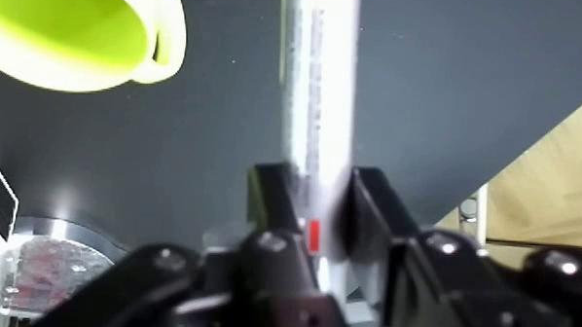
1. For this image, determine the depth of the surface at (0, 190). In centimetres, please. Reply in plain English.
The z-distance from the camera to the surface at (0, 190) is 61 cm.
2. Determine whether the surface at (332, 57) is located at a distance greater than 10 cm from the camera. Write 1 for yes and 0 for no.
1
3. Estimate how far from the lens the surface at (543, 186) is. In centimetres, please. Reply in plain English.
The surface at (543, 186) lies at roughly 236 cm from the camera.
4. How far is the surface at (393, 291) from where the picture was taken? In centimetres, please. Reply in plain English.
The surface at (393, 291) is at a depth of 14 cm.
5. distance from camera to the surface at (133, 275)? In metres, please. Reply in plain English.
From the viewpoint of this photo, the surface at (133, 275) is 0.11 m away.
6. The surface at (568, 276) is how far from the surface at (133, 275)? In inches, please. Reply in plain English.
The real-world distance between the surface at (133, 275) and the surface at (568, 276) is approximately 3 in.
